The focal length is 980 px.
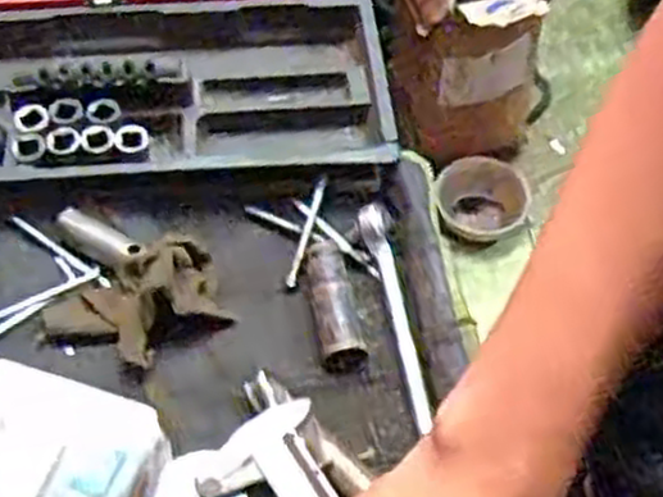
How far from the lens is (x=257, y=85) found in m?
0.682

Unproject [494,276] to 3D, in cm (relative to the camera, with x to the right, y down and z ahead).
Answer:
(24.9, 4.2, 152.1)

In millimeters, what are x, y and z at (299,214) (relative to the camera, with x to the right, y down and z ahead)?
(-21, -22, 632)

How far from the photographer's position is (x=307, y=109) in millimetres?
675

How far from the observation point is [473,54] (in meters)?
1.376

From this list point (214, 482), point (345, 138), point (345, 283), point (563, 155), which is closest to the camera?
point (214, 482)

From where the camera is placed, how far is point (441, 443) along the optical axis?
40.3 centimetres

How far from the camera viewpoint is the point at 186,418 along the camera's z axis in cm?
55.4

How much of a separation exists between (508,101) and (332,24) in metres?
0.930

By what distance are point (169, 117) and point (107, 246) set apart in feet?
0.332

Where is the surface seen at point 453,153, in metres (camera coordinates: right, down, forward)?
(0.194, -0.153, 1.571)

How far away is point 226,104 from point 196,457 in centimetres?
25.3

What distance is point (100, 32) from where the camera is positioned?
2.297 feet

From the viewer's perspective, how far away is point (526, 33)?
139.3 cm

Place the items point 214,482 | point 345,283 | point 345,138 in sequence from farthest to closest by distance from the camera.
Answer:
point 345,138
point 345,283
point 214,482

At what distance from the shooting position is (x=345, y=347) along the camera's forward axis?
561mm

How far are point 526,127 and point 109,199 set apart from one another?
1.114 meters

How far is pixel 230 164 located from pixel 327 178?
0.063 metres

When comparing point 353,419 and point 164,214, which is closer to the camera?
point 353,419

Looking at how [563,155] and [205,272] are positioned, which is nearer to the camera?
[205,272]

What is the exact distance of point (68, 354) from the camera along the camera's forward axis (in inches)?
22.40

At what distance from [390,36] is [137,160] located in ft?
2.469

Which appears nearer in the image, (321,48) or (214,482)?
(214,482)
